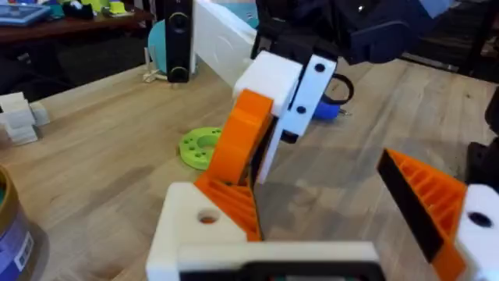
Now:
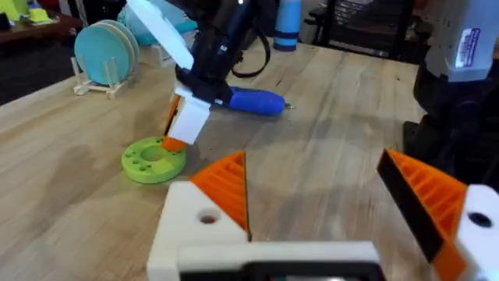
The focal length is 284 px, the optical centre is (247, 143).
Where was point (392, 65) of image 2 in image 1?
[463, 81]
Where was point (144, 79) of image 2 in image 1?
[205, 73]
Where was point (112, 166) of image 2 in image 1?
[170, 150]
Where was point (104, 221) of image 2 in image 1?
[160, 197]
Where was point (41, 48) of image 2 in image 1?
[114, 38]
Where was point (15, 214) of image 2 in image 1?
[87, 180]
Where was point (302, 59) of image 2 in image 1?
[363, 66]
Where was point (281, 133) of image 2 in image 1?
[332, 138]
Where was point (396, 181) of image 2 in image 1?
on the gripper
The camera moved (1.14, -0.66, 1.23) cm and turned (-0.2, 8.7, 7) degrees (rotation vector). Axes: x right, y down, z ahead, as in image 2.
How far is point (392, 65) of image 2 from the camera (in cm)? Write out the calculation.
Same point in image 1: (463, 81)
Lens distortion: small
With the camera's turn undone = (463, 81) rotated by (0.2, -8.7, -7) degrees = (394, 65)
Parallax in x = 394 − 392 = 2 px, too small to triangulate
Estimated depth ≈ 83.5 cm
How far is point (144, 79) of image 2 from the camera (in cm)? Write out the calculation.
Same point in image 1: (205, 73)
Lens distortion: small
With the camera's turn undone = (205, 73) rotated by (0.2, -8.7, -7) degrees = (151, 78)
Parallax in x = 151 − 144 = 7 px, too small to triangulate
Estimated depth ≈ 65.9 cm
